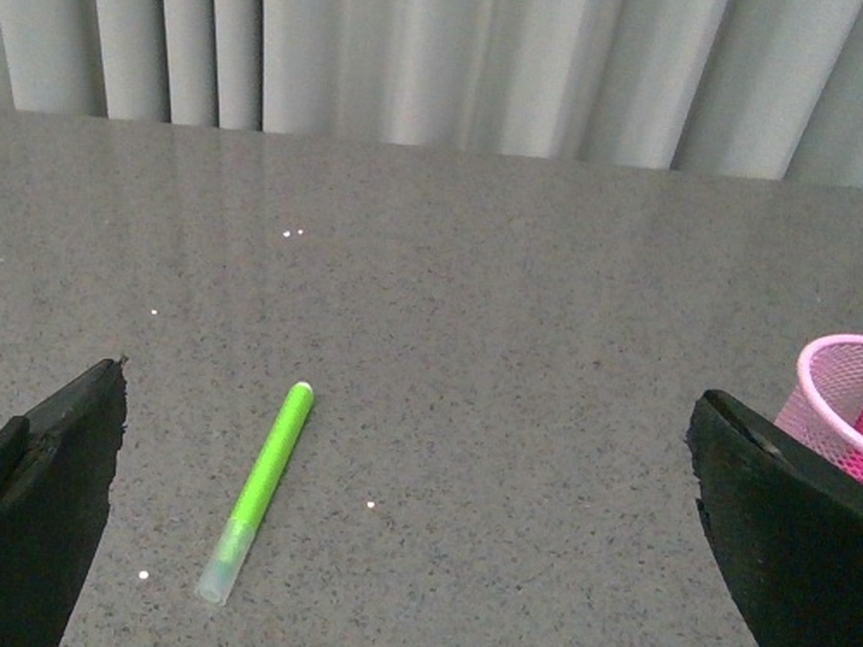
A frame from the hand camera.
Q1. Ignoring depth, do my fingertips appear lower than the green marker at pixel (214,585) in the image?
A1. No.

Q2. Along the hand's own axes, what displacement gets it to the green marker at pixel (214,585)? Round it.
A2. Left by 3 in, down by 9 in, forward by 5 in.

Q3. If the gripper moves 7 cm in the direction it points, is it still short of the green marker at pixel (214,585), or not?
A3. Yes.

